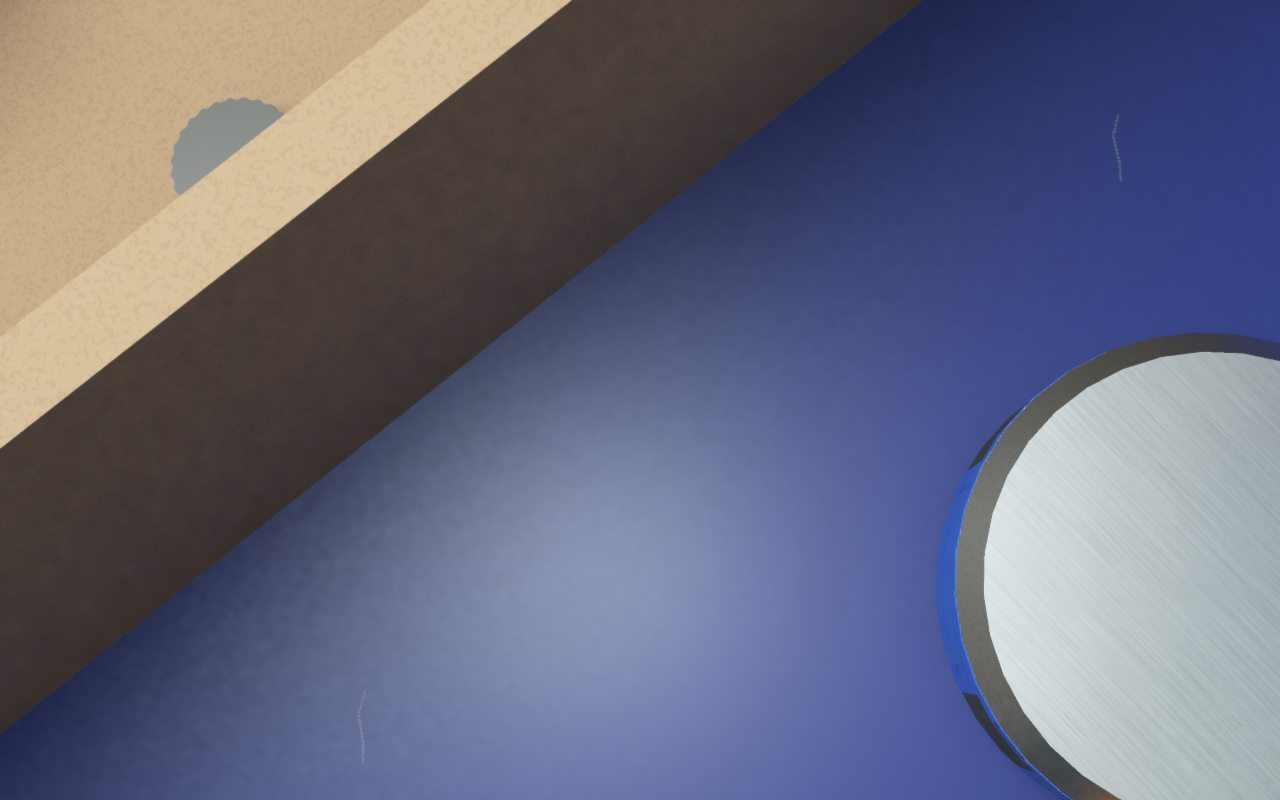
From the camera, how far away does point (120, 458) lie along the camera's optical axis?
0.24 metres

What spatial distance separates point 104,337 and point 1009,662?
0.500 feet

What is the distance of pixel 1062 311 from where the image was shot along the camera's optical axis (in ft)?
1.05

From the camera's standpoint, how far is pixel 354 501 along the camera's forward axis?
322 mm

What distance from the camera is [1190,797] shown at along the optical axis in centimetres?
27.3

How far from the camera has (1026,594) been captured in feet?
0.92

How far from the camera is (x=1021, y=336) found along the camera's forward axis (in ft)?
1.05

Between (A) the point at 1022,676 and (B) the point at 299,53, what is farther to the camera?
(B) the point at 299,53

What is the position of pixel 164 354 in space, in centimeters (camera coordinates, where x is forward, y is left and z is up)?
(21.5, 6.0, 0.6)

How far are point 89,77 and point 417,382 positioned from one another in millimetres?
92

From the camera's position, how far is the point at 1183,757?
10.79 inches

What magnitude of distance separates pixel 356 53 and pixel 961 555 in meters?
0.15

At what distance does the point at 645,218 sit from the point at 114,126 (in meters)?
0.10

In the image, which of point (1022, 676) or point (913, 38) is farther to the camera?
point (913, 38)

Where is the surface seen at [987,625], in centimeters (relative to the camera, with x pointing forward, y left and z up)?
(27.9, -5.7, -3.7)

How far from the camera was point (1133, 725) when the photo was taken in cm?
27.5

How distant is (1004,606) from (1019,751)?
0.02 meters

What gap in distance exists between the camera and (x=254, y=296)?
0.22 m

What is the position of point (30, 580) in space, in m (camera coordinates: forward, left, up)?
(0.254, 0.091, -0.027)

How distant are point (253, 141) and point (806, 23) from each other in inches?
4.52
